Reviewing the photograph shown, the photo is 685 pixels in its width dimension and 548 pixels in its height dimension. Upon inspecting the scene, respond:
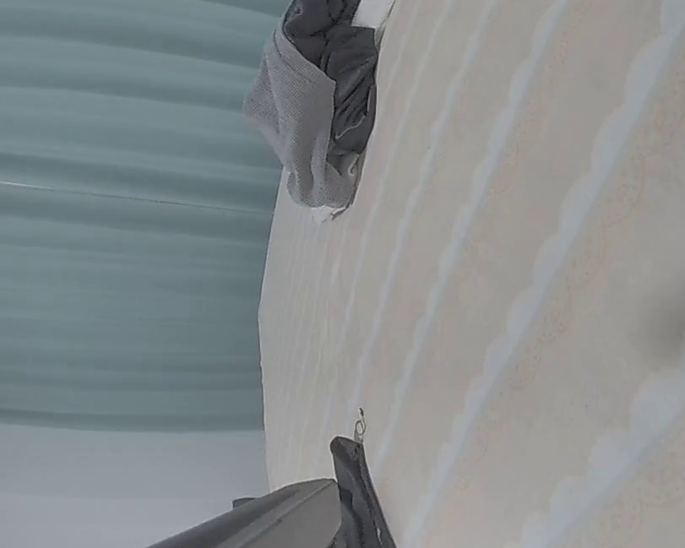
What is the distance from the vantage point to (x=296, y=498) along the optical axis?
0.087 m

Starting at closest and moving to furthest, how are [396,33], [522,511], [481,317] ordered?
[522,511] < [481,317] < [396,33]

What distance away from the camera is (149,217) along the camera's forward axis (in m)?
1.920

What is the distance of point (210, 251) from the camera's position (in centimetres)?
206.8

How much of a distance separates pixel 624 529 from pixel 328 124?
44.6 centimetres

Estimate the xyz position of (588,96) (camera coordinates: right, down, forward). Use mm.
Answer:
(92, -72, 146)

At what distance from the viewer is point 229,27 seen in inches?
58.00

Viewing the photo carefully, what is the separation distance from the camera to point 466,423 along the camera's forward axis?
0.223 meters

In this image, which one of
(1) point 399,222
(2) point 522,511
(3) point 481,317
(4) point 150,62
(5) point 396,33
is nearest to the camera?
(2) point 522,511

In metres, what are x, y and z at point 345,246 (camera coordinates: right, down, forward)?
(0.002, -0.030, 0.510)

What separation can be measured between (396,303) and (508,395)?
15.6 centimetres

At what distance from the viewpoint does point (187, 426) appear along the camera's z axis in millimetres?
2858

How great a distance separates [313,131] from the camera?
0.465m

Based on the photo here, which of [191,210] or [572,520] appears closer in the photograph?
[572,520]

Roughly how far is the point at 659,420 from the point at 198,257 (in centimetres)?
211.7

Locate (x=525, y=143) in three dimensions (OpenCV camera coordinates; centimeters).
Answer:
(8.2, -6.2, 18.6)

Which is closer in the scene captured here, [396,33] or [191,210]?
[396,33]

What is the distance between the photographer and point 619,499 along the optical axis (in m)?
0.118

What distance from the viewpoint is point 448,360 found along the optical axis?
9.80 inches

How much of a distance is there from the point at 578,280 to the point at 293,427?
768 mm

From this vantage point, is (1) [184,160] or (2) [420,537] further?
(1) [184,160]

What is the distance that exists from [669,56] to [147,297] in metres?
2.338

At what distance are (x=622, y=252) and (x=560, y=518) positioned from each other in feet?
0.362
